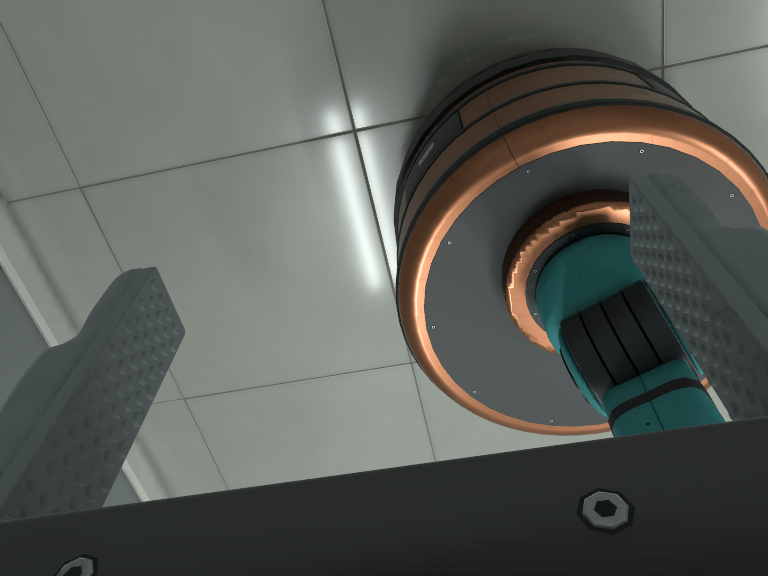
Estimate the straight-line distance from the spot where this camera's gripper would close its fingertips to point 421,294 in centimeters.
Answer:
85.6

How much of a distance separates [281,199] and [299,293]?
23.9 centimetres

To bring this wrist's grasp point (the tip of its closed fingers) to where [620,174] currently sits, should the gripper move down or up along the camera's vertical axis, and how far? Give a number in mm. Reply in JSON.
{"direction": "up", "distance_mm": 149}

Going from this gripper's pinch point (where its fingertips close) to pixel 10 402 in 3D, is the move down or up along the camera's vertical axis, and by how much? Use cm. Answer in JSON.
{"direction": "down", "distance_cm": 2.7}

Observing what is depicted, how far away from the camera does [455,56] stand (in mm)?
1244

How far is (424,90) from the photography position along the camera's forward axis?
50.35 inches

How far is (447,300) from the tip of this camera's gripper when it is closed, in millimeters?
863

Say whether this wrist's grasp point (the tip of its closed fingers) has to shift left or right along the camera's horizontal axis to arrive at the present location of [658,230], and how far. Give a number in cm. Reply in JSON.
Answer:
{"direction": "right", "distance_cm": 5.1}

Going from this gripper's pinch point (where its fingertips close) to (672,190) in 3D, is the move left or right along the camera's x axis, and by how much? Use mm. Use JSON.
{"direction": "right", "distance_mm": 56}

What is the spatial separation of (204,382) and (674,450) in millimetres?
1702

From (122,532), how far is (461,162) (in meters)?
0.892

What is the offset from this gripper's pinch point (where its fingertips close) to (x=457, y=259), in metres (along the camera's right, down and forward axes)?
(0.107, -0.036, 0.819)

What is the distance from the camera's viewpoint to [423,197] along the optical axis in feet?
3.266

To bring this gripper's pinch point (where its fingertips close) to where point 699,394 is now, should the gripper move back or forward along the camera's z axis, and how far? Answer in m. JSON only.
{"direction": "forward", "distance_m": 0.511}

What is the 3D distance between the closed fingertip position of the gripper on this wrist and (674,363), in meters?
0.657

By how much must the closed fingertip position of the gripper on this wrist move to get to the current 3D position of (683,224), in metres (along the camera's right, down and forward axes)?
(0.053, -0.005, -0.033)

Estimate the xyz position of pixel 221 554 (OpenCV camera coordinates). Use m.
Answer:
(-0.015, 0.025, 0.062)

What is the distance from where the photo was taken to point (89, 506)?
114 millimetres

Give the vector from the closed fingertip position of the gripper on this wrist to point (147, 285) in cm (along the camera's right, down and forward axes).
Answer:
(-5.5, 0.6, -0.4)

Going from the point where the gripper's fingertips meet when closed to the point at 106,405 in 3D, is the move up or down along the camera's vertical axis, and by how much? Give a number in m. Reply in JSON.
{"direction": "down", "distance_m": 0.029}
